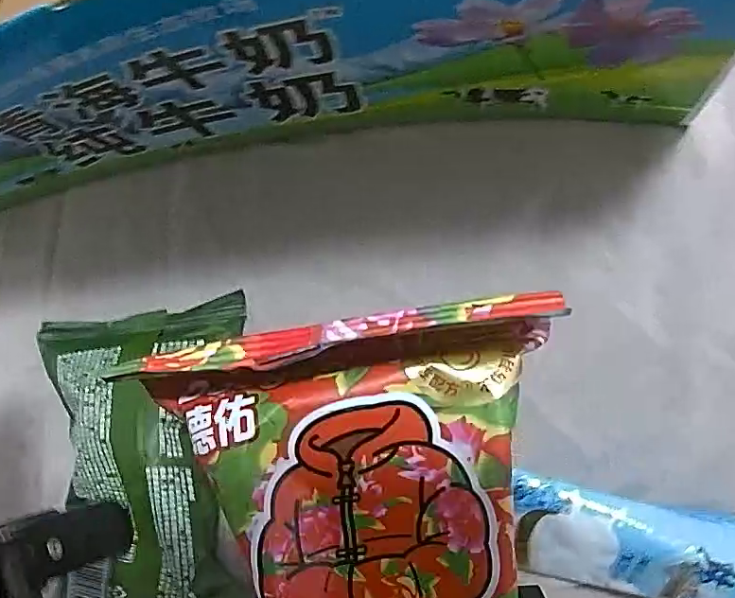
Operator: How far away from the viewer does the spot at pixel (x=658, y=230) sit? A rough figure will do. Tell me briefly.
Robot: About 18 centimetres from the camera.
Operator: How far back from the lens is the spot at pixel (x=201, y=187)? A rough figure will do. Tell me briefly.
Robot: 21 centimetres.
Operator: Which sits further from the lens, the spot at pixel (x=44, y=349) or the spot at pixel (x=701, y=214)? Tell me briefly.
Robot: Looks like the spot at pixel (x=44, y=349).
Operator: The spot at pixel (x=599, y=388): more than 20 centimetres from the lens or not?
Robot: No
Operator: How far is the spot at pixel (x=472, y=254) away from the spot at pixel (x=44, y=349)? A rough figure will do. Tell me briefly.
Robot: It comes to 16 centimetres.
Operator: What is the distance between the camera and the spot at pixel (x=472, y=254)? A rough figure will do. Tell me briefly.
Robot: Somewhere near 19 centimetres.
